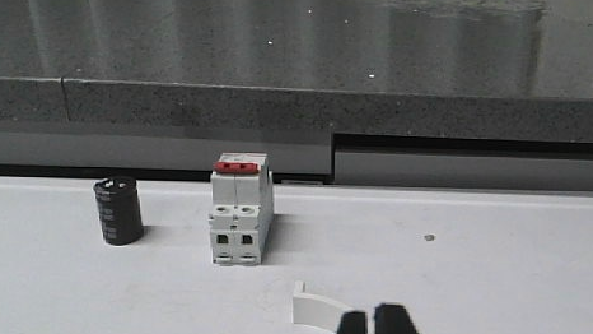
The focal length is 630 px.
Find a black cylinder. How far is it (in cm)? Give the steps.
Pixel: (116, 193)
Endpoints: (113, 178), (125, 243)
Size in the image = √((125 - 113)² + (243 - 178)²) = 66 px
Actual size ≈ 5.1 cm
Depth = focal length · actual size / size in the image = 630 · 5.1 / 66 = 48.7 cm
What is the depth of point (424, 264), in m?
0.48
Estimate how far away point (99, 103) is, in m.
0.54
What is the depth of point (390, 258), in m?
0.48
